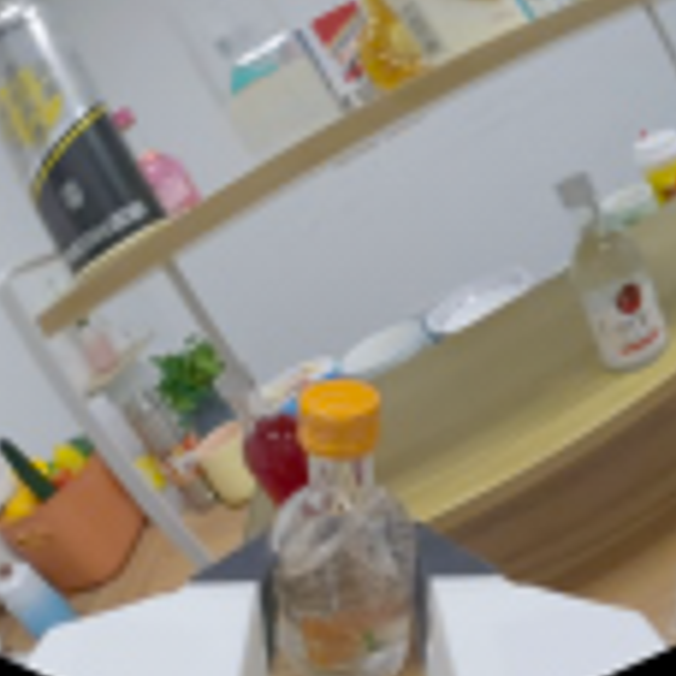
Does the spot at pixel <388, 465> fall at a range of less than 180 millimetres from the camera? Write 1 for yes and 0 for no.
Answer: 0
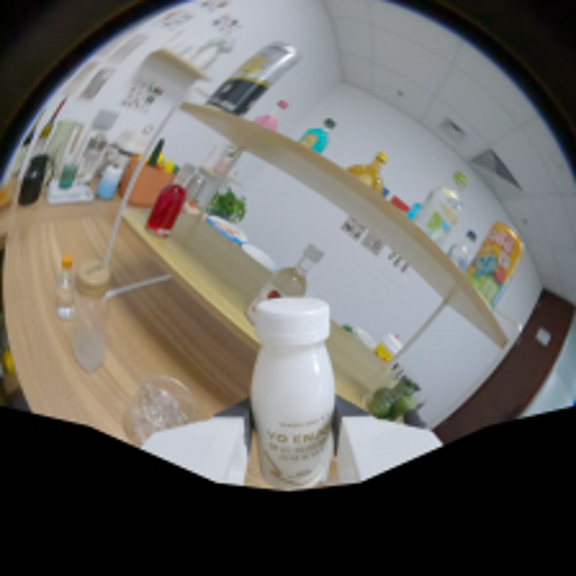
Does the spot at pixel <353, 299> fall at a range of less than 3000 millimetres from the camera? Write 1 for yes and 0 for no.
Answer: 1
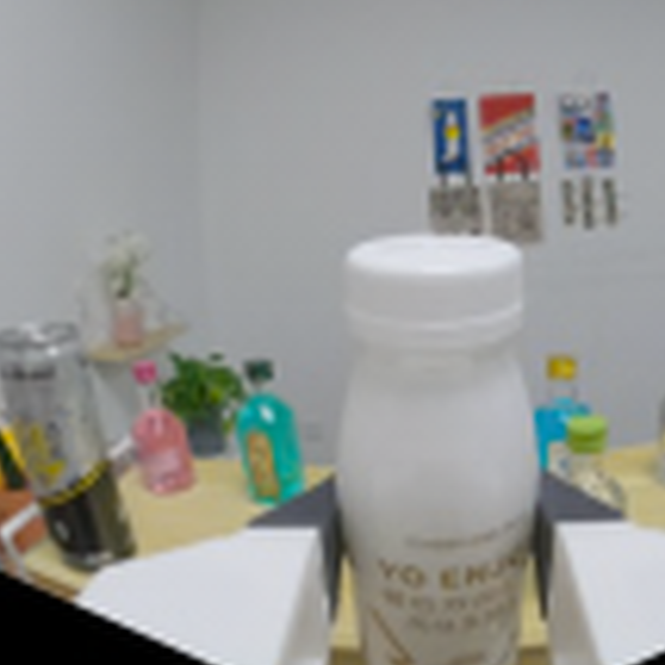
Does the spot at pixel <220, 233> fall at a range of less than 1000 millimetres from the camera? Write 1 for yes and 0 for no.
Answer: 0
